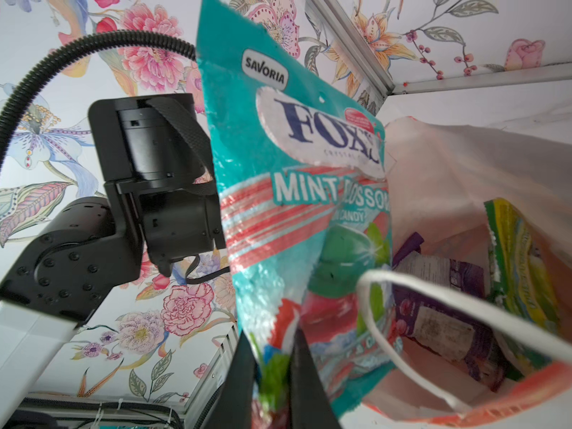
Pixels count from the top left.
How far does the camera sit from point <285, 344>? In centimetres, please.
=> It's about 7.1 centimetres away.
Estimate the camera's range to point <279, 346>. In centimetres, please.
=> Estimated at 7.0 centimetres.
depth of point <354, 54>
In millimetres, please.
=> 590 millimetres, roughly.
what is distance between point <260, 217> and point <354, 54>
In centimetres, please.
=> I'd say 65.8 centimetres.
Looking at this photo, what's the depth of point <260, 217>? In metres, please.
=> Depth: 0.074 metres.
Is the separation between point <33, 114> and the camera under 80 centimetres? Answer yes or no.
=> yes
